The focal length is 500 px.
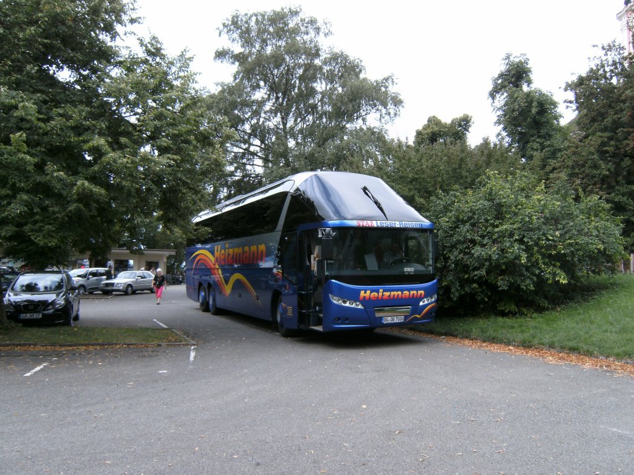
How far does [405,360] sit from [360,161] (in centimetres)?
1403

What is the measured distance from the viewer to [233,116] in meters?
29.7

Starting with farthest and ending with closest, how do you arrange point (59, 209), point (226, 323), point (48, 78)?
point (226, 323) > point (48, 78) > point (59, 209)

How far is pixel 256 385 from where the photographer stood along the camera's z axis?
7684 millimetres

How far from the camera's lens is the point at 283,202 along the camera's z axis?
13.1m

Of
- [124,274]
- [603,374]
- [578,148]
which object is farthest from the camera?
[124,274]

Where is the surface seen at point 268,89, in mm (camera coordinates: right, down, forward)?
(-3046, -9292, 31266)

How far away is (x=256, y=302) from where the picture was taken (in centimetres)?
1475

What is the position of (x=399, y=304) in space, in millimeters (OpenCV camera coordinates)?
(1800, 1474, 10945)

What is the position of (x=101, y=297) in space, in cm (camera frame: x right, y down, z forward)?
(-1422, 394, 3288)

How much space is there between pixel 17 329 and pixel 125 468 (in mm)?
10167

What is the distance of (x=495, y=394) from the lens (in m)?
6.84

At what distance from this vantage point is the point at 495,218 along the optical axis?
13.0 meters

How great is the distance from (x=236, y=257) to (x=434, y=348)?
24.8 ft

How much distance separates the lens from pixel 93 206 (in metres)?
10.1

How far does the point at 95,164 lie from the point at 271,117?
21.5 meters

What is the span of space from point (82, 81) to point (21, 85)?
1.38 meters

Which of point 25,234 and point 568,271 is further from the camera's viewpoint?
point 568,271

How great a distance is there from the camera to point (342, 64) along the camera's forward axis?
1253 inches

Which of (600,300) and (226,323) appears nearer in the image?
(600,300)

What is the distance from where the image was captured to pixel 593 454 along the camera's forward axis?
4.55 m

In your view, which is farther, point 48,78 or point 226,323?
point 226,323

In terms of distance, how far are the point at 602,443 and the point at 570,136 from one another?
71.9 feet
